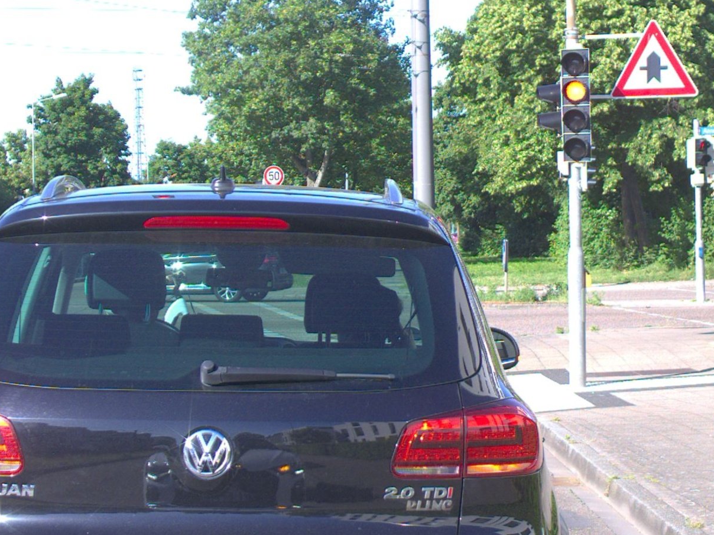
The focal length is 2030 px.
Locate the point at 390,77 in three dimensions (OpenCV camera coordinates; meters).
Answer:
(1.13, -6.37, 68.36)

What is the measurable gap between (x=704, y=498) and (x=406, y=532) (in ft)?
22.2

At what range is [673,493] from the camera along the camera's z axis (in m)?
11.4

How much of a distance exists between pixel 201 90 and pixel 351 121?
19.1ft

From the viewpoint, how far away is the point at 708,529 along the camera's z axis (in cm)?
1000

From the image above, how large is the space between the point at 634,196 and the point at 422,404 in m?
54.7

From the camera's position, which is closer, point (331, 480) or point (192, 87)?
point (331, 480)

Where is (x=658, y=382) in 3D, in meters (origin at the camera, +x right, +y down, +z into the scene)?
(2.96, 1.12, 19.92)

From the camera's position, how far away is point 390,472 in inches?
186

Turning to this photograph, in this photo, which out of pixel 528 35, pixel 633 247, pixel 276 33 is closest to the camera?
pixel 528 35

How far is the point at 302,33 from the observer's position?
65.8 meters

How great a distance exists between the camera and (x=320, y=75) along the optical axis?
66.6 m

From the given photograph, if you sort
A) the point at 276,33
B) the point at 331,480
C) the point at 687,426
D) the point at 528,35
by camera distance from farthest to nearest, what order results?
the point at 276,33 → the point at 528,35 → the point at 687,426 → the point at 331,480

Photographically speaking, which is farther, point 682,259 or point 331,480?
point 682,259

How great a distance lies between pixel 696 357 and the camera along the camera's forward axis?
73.5 ft

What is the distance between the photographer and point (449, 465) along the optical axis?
4780 mm

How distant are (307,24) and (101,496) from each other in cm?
6262

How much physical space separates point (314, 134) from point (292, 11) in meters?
4.30

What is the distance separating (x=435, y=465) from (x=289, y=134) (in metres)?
64.3

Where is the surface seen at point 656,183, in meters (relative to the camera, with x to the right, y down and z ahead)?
(7.82, -2.18, 52.81)

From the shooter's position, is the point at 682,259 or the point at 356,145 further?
the point at 356,145

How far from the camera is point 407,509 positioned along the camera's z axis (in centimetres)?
468

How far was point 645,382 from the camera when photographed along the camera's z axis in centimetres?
2002
